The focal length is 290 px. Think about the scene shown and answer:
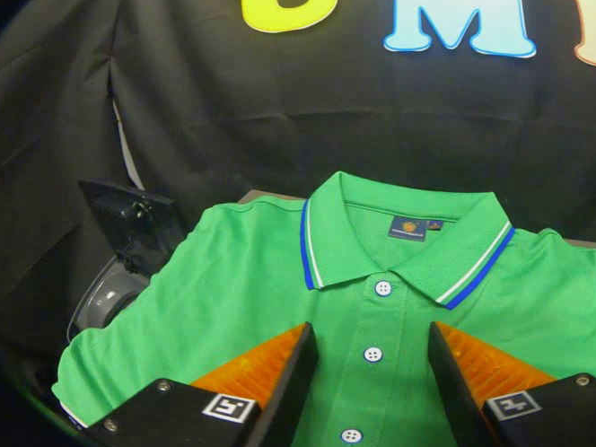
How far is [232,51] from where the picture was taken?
2.209ft

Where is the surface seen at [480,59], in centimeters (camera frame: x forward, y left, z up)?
(46.9, -38.2, 43.2)

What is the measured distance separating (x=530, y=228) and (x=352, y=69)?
714 mm

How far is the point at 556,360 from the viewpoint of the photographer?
10.6 cm

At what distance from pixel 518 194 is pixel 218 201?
3.037ft

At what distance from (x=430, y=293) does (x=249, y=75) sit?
773mm

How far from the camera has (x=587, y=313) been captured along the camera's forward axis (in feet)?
0.391

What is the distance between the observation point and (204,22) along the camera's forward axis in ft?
2.066

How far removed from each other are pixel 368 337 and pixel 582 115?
2.539 ft

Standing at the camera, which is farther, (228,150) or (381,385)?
(228,150)

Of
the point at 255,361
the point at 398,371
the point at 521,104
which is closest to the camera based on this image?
the point at 255,361

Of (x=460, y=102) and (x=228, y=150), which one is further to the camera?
(x=228, y=150)

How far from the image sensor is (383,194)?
0.282 meters

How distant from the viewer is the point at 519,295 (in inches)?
6.18

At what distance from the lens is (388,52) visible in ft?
1.830

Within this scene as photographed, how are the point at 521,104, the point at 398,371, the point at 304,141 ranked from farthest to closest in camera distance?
the point at 304,141, the point at 521,104, the point at 398,371

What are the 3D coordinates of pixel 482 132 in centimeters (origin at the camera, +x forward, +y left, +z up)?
(57.1, -43.0, 25.5)

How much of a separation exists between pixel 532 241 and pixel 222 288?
266 millimetres

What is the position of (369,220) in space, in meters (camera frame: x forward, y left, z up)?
(0.262, -0.064, 0.003)

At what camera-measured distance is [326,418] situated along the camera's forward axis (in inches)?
4.95

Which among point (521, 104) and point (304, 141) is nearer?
point (521, 104)

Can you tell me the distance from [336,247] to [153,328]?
16.7 cm

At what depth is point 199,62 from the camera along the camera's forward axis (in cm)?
70.7
